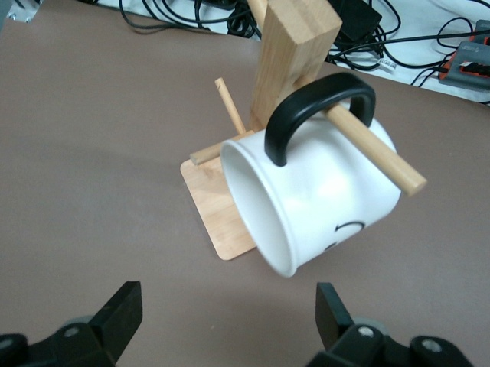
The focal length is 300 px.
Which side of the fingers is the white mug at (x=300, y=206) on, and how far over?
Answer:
I'd say 3.7 cm to the right.
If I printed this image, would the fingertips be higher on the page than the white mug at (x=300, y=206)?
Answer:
No.
